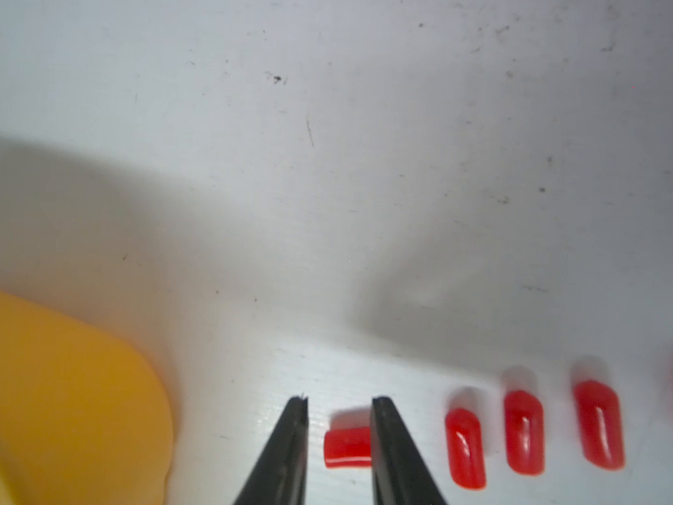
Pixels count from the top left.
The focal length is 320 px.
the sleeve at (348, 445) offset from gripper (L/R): right 6 mm
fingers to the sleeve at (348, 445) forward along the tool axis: 13 mm
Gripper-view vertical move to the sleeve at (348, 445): down
